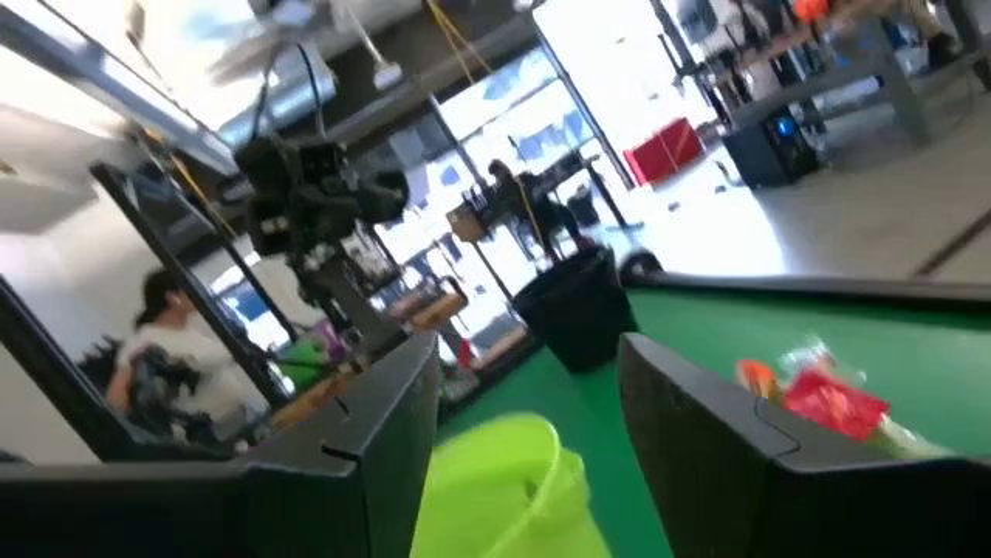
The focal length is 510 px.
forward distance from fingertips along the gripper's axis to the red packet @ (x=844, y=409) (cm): 15.9
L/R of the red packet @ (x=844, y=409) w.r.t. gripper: right
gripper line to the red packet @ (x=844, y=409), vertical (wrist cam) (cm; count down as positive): 12.6
